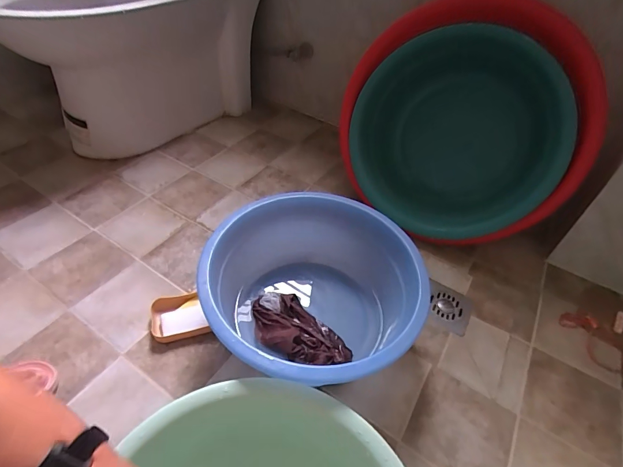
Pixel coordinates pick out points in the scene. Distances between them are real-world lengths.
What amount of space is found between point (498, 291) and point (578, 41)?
1.714 ft

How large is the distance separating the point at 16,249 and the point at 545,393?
1050 millimetres

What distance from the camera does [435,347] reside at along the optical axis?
27.08 inches

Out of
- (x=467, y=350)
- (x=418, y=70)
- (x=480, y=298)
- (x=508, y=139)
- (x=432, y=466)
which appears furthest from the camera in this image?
(x=508, y=139)

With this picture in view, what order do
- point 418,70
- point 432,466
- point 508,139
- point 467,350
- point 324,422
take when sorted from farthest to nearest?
point 508,139
point 418,70
point 467,350
point 432,466
point 324,422

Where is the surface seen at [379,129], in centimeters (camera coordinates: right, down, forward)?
(19.4, -30.2, 103.2)

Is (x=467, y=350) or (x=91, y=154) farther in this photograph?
(x=91, y=154)

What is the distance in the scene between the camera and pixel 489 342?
2.301ft

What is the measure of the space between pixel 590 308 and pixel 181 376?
815mm

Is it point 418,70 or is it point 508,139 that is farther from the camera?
point 508,139

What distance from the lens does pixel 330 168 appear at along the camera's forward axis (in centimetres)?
107.9

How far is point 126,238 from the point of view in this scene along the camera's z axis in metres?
0.808

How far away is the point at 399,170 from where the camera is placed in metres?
1.091

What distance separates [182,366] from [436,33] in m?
0.841

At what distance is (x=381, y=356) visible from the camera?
48.9 cm

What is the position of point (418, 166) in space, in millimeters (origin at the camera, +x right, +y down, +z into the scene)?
(317, -201, 1069)

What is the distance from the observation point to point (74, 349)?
2.034ft

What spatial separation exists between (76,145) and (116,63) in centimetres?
29.8

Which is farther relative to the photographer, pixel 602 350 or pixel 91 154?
pixel 91 154

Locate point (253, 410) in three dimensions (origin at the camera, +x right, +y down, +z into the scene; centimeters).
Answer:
(-7.6, 22.7, 47.8)

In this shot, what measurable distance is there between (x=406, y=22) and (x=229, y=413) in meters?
0.804

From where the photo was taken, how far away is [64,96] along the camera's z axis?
87.5 centimetres

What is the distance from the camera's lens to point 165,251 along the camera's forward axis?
775 millimetres
